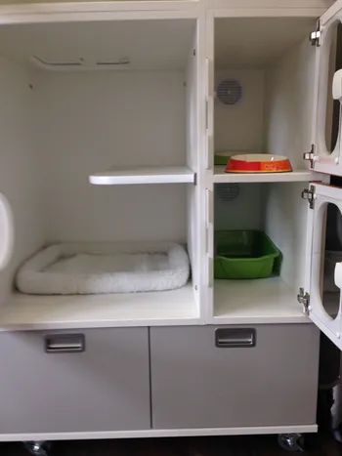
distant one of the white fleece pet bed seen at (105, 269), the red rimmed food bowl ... The white fleece pet bed.
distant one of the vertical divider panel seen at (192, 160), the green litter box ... The green litter box.
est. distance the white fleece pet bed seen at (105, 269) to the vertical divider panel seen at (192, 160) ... 0.45 meters.
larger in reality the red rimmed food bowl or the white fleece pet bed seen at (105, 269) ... The white fleece pet bed.
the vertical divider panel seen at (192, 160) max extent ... 0.79 meters.
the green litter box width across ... 0.21 meters.
